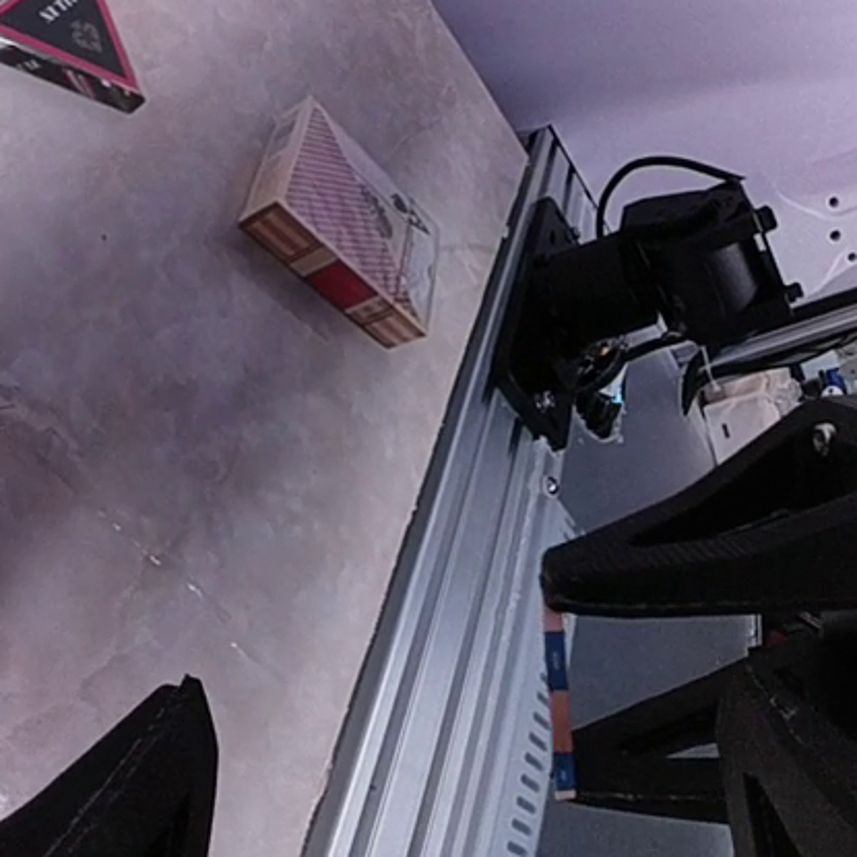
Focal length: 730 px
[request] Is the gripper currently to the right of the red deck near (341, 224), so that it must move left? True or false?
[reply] true
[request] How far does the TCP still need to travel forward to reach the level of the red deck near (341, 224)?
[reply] About 20.7 cm.
